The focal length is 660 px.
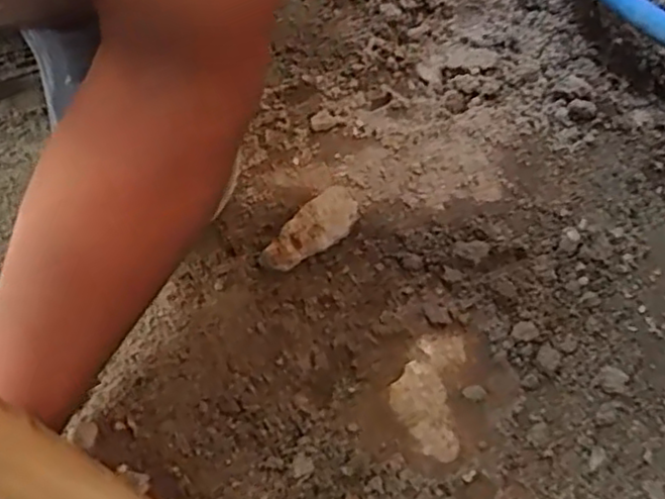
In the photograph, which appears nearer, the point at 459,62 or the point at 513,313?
the point at 513,313

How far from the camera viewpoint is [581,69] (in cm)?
47.8

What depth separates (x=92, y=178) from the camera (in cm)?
32.1

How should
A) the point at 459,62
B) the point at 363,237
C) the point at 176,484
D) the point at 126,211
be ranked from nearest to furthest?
the point at 126,211
the point at 176,484
the point at 363,237
the point at 459,62

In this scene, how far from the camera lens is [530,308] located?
1.348 feet

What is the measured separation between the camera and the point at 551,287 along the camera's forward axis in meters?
0.42

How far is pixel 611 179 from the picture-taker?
0.45 m

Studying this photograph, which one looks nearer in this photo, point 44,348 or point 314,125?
point 44,348

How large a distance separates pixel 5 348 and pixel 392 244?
22.4 centimetres

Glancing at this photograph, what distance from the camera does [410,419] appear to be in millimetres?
394

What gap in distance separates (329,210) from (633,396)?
21.7 cm

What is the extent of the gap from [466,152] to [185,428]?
0.26 meters

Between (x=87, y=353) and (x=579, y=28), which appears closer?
(x=87, y=353)

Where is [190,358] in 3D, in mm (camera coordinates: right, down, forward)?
(-85, 65, 414)

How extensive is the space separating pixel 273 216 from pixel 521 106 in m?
0.20

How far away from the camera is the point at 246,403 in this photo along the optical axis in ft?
1.31

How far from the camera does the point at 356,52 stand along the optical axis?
0.50 metres

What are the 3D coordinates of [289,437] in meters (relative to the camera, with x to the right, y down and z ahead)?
(-0.024, 0.108, 0.390)

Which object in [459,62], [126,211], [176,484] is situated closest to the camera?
[126,211]

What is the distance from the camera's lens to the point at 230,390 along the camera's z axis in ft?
1.32

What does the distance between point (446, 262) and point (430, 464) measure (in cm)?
12.4

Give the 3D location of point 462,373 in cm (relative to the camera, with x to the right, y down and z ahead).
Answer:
(8.0, 7.5, 40.1)

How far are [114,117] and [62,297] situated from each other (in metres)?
0.09
